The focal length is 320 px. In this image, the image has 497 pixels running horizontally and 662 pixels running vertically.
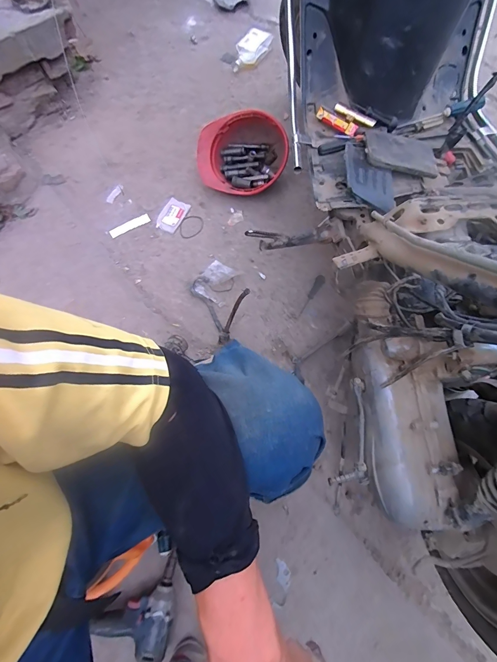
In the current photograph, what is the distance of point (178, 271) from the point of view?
3.095ft

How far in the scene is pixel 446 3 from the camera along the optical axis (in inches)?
22.77

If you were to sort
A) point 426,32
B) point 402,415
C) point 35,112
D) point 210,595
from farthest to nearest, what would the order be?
point 35,112, point 426,32, point 402,415, point 210,595

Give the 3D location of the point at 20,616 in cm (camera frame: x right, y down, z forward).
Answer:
(-23.7, 29.9, 33.1)

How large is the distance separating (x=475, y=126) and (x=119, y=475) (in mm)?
977

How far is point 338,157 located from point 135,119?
2.777 ft

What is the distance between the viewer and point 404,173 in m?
0.659

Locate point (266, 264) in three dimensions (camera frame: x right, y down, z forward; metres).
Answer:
(0.055, -0.202, 0.955)

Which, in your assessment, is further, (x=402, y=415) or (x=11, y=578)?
(x=402, y=415)

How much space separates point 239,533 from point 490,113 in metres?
1.565

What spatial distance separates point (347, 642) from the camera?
2.125 feet

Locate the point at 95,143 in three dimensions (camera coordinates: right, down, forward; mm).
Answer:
(-532, -653, 1100)

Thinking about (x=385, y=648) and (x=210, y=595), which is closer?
(x=210, y=595)

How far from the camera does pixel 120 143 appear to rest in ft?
3.600

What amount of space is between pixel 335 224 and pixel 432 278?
0.372 meters

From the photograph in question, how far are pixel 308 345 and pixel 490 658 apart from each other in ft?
2.411

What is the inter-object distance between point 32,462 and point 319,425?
10.15 inches

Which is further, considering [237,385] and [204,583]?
[237,385]

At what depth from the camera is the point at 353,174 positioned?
2.072ft

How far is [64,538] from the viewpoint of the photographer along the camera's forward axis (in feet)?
1.130

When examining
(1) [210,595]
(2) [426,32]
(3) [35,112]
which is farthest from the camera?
(3) [35,112]

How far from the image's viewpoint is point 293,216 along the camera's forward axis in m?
1.021

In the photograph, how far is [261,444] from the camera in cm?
31.1
